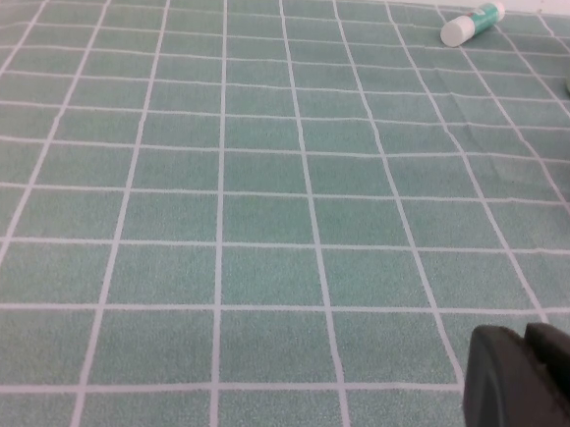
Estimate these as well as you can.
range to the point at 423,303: 270 mm
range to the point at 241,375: 233 mm
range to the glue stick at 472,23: 496 mm
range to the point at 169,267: 274 mm
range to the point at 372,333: 254 mm
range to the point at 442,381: 238 mm
